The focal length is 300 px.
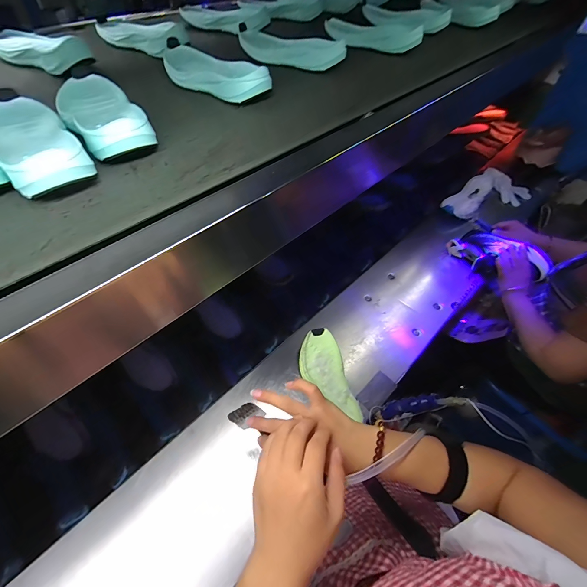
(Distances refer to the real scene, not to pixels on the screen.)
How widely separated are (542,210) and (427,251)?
613mm

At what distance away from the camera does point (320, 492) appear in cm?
25.6

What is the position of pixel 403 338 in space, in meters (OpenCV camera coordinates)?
(0.261, 0.106, 0.711)

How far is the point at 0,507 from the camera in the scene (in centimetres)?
51.7

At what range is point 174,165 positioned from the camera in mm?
366

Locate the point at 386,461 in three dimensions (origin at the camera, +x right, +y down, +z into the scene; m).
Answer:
(0.098, 0.176, 0.314)

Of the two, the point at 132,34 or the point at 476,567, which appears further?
the point at 132,34

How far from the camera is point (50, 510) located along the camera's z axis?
20.72 inches

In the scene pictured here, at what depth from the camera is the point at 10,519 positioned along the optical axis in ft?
1.683

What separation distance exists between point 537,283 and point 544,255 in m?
0.083

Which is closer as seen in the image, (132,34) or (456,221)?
(132,34)

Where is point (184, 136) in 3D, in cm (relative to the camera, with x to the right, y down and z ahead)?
(-15.1, -21.8, 41.6)

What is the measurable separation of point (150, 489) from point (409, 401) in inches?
18.60

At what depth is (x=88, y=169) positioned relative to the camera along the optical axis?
33.3 centimetres

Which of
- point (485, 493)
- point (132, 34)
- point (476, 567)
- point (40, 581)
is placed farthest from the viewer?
point (132, 34)

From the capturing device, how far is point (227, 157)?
0.380 meters

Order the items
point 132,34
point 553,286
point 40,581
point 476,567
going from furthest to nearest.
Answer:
1. point 553,286
2. point 132,34
3. point 40,581
4. point 476,567

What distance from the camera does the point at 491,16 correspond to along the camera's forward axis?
0.788 meters

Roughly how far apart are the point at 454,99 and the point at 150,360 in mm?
1186

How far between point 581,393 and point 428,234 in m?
0.542

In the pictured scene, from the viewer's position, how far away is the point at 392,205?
0.925 meters

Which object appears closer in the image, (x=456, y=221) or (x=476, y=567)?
(x=476, y=567)

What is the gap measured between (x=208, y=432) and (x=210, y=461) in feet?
0.165
